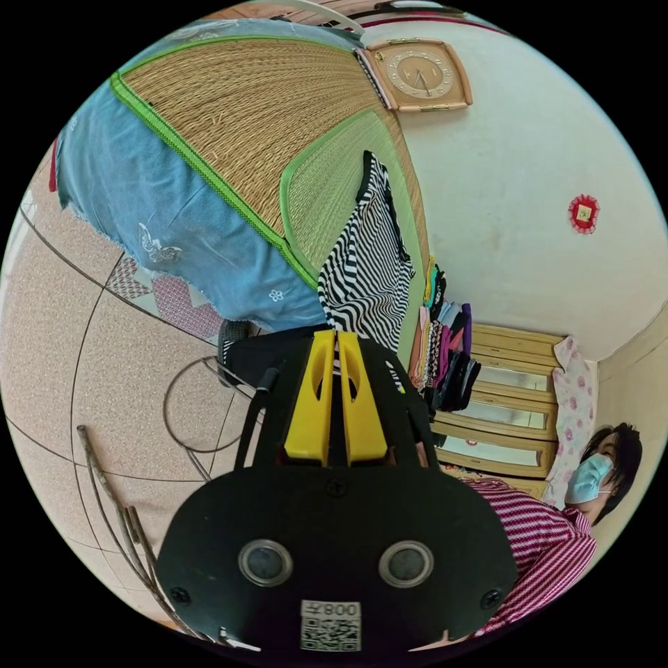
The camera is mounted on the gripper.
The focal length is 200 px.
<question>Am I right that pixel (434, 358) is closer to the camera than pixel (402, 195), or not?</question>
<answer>no</answer>
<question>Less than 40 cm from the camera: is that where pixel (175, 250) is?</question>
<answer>yes</answer>
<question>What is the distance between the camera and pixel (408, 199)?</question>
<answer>about 67.4 cm</answer>
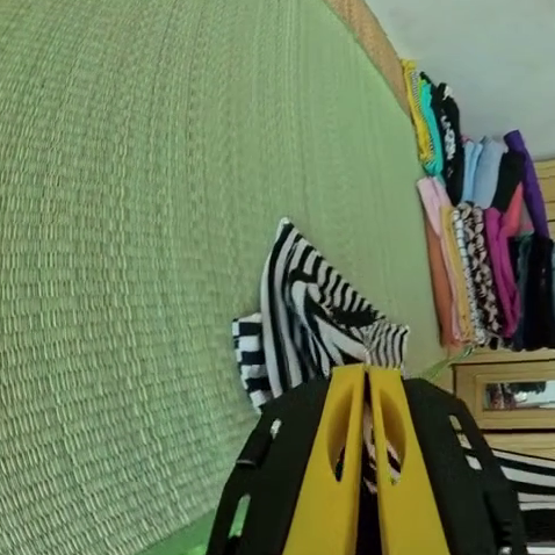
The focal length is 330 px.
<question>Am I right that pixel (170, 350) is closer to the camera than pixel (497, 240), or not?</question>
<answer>yes</answer>
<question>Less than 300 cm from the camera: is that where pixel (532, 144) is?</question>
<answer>yes</answer>
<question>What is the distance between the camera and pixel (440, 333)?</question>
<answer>about 74.0 cm</answer>
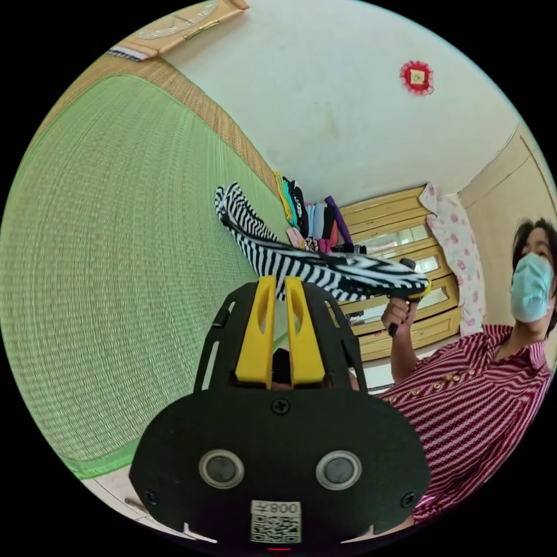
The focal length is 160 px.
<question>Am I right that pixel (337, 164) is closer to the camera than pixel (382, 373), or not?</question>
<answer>yes</answer>
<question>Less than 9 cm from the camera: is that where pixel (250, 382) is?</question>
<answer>yes</answer>
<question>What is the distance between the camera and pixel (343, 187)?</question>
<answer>about 124.0 cm</answer>
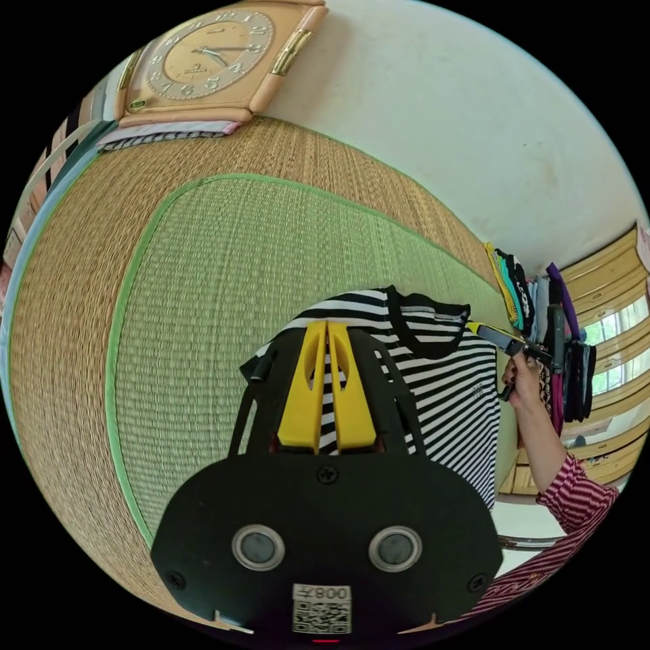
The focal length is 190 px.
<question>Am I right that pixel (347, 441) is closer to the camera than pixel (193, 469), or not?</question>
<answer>yes</answer>
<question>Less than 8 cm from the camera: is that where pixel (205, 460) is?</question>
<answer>no</answer>
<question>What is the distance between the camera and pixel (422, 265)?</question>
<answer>about 31.4 cm</answer>
